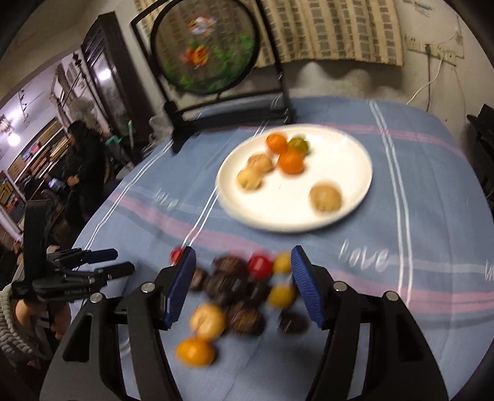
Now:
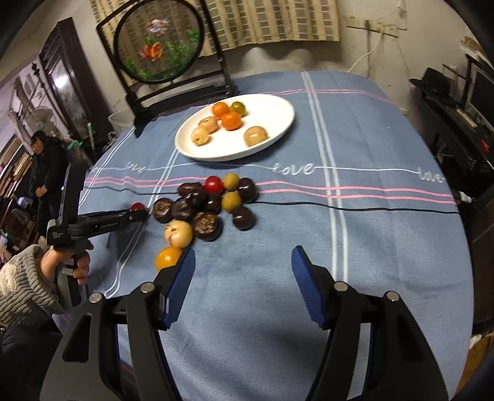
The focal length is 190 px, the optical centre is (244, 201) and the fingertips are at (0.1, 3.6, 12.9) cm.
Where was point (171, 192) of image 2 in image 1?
[206, 255]
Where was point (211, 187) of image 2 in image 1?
[257, 271]
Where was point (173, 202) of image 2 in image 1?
[206, 274]
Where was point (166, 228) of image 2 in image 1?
[194, 314]
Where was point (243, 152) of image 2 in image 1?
[308, 223]
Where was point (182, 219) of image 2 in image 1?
[214, 303]
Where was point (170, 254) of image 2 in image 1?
[195, 347]
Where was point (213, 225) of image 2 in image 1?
[253, 326]
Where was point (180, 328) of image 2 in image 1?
out of view
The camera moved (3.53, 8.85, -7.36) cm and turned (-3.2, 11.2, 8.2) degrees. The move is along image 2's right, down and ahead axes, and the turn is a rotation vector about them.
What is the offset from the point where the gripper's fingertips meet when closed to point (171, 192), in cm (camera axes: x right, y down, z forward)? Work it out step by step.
Match in image 1: (206, 255)
Lens distortion: small
Corrected for the turn = (206, 255) rotated by (3.2, -11.2, -8.2) degrees = (174, 254)
Disparity in y = 254 − 192 = 62 px
Pixels from centre = 254 − 201 = 53 px
Depth = (focal length × move down − pixels from centre × move ahead) ÷ disparity = (190 × 8.85 − 53 × (-7.36)) ÷ 62 = (1681.5 − (-390.08)) ÷ 62 = 2071.58 ÷ 62 = 33.4 cm
Right of the camera ≈ -13.5 cm
Down from the camera ≈ -1.7 cm
Offset = (right, down, depth) − fingertips = (-13.5, -1.7, 33.4) − (0.1, 3.6, 12.9) = (-13.6, -5.3, 20.5) cm
Would the fingertips close on that exact spot? no
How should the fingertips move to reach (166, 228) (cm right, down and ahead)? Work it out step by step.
Match in image 1: (194, 314)
Lens distortion: too large to triangulate
Estimated depth ≈ 24.6 cm
Right of the camera ≈ -10.8 cm
Down from the camera ≈ 3.8 cm
Offset = (right, down, depth) − fingertips = (-10.8, 3.8, 24.6) − (0.1, 3.6, 12.9) = (-10.9, 0.2, 11.7) cm
Would the fingertips close on that exact spot? no
